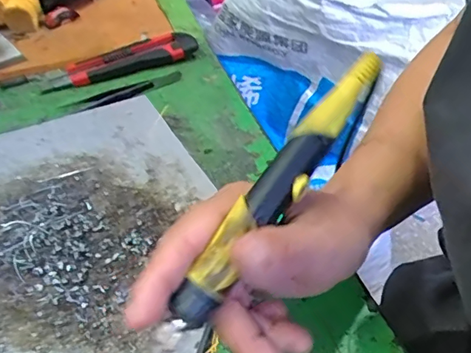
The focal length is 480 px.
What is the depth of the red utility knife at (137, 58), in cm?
51.6
